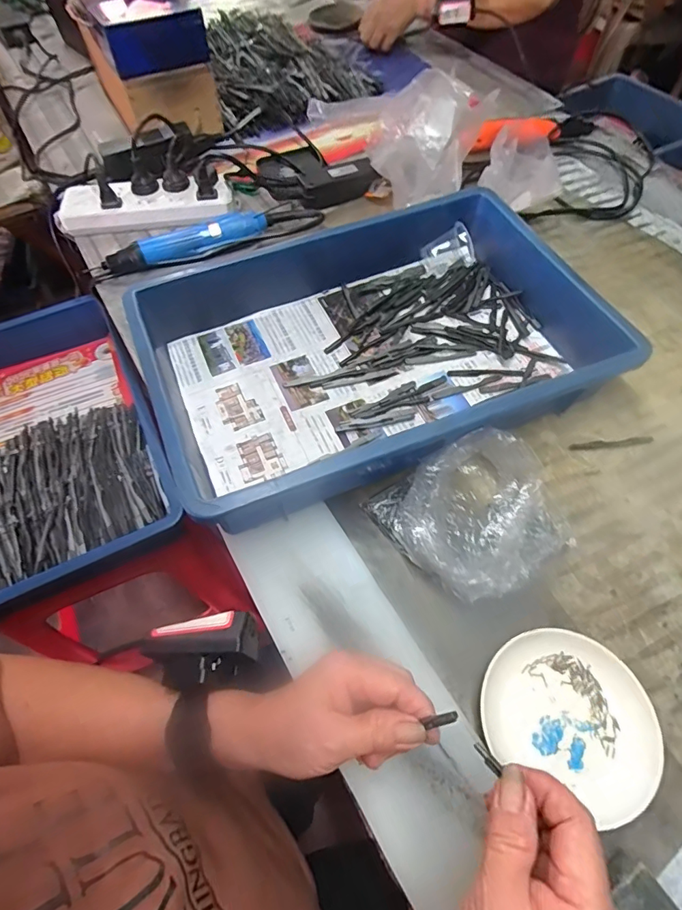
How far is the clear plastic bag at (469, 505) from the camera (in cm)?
39.7
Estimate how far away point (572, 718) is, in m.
0.329
